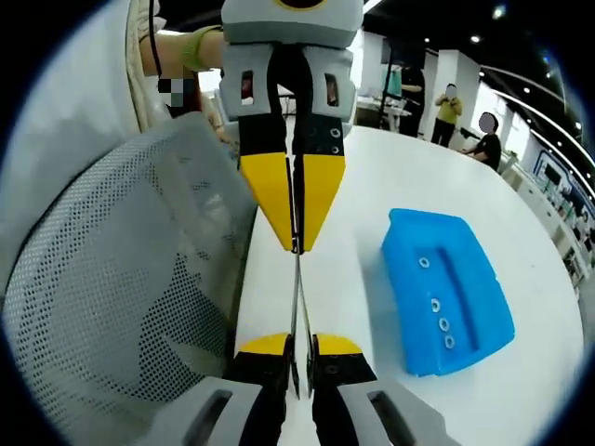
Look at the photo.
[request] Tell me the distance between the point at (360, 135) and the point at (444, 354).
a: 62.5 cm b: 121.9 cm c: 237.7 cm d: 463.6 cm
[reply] a
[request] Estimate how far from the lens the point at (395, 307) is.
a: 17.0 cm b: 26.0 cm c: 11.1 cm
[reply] a
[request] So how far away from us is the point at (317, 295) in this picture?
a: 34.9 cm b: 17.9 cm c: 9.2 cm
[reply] b
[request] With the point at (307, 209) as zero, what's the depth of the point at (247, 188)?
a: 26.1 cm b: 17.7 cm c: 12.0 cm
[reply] b
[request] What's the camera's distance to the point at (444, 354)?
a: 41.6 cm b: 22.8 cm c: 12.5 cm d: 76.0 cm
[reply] c
